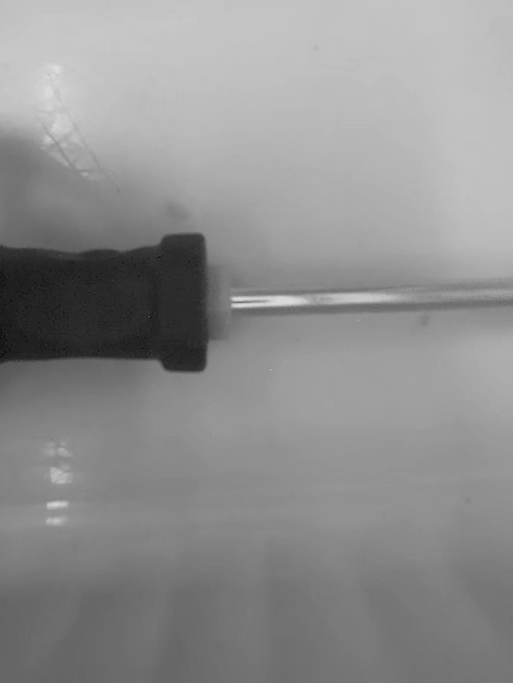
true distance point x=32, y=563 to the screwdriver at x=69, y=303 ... 2.2 inches
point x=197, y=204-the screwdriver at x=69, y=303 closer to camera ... The screwdriver at x=69, y=303
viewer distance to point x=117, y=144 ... 4.1 inches
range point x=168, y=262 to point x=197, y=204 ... 1.1 inches
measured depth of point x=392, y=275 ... 4.2 inches
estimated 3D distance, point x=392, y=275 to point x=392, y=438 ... 1.3 inches
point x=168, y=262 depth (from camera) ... 3.3 inches
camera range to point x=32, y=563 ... 4.1 inches
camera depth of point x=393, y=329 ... 4.3 inches
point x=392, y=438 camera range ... 4.3 inches
